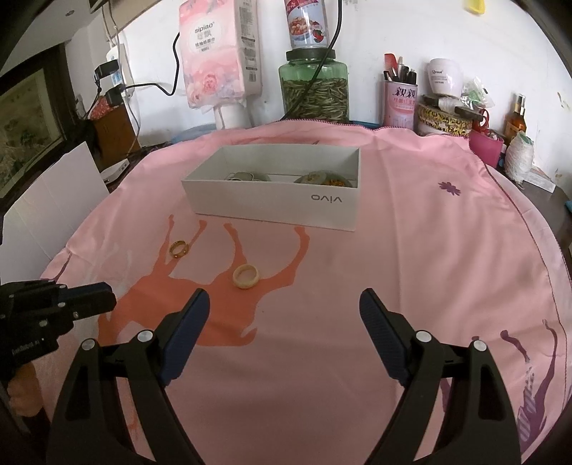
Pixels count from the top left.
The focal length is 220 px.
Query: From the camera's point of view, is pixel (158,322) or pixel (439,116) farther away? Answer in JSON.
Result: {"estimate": "pixel (439,116)"}
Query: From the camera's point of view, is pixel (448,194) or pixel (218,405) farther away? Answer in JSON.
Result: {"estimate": "pixel (448,194)"}
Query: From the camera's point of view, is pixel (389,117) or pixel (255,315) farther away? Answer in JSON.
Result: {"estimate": "pixel (389,117)"}
